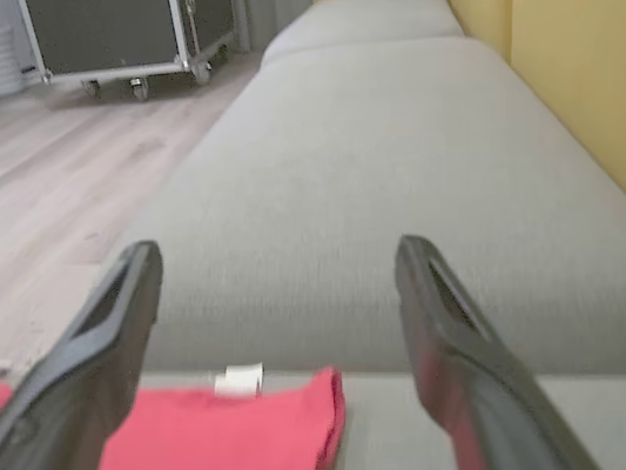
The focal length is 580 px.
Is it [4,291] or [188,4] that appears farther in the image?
[188,4]

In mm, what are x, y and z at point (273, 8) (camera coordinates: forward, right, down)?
(3364, -238, -1338)

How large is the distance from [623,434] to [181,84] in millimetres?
2789

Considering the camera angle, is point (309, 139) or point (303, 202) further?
point (309, 139)

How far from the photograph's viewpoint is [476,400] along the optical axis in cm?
7.9

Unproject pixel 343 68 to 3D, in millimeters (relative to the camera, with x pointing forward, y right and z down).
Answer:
(1127, 58, -326)

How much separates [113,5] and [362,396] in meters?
2.464

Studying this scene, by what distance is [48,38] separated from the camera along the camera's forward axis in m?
2.480

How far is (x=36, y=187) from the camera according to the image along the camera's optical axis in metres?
1.753

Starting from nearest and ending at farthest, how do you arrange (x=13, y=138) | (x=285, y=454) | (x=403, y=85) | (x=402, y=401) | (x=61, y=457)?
(x=61, y=457), (x=285, y=454), (x=402, y=401), (x=403, y=85), (x=13, y=138)

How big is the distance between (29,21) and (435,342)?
2.853m

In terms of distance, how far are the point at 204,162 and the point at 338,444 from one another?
527mm

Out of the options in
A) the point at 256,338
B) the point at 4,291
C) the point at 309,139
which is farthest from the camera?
the point at 4,291

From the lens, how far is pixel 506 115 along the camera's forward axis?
80.9cm

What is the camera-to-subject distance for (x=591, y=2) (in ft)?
2.634

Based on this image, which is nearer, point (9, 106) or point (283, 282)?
point (283, 282)

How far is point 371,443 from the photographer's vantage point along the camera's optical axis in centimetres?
31.1

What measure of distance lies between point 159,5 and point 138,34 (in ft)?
0.535

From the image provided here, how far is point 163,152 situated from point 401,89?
117.1 centimetres

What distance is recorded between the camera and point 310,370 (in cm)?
49.6

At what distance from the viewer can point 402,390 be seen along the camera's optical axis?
0.364m

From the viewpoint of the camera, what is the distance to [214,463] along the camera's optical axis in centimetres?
30.1

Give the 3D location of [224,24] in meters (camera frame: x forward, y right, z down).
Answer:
(3.035, -0.474, -1.131)
